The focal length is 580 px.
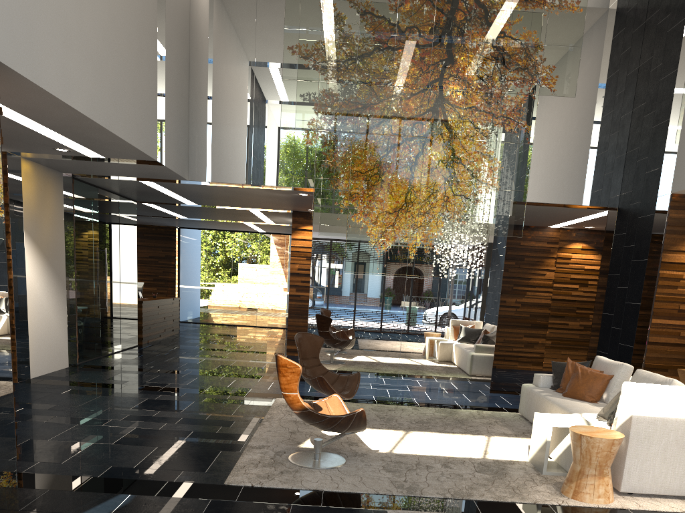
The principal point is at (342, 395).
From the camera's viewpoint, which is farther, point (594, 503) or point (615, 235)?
point (615, 235)

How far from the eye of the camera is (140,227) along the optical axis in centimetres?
1684

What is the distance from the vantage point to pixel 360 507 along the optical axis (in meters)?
3.99

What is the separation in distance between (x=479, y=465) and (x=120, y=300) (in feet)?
26.2

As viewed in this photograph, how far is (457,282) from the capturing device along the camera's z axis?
27.7ft

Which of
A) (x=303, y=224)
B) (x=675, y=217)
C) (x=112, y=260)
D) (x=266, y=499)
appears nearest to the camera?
(x=266, y=499)

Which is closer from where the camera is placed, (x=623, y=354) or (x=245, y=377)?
(x=623, y=354)

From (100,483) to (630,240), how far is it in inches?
286

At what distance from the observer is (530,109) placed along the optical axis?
713 centimetres

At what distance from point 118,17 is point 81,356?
5103 millimetres

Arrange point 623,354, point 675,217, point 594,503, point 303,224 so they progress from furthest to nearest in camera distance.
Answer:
point 303,224 → point 623,354 → point 675,217 → point 594,503

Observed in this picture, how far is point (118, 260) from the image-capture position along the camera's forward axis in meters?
10.4

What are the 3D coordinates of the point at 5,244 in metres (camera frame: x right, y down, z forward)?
(-2.30, -1.03, 3.94)

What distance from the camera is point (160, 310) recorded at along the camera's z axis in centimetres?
1289

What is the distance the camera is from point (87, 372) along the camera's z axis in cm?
842

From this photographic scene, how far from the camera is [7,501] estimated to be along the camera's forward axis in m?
3.74

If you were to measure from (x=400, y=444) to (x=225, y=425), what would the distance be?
1.82 meters

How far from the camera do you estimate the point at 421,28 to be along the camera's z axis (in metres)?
6.97

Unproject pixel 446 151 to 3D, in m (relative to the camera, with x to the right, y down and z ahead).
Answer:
(1.30, -3.05, 7.23)

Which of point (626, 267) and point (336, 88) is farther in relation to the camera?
point (626, 267)

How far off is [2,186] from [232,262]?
13.7 meters

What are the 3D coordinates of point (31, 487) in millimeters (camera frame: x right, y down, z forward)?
(-2144, 643, 3980)

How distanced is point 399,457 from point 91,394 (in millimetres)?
4036
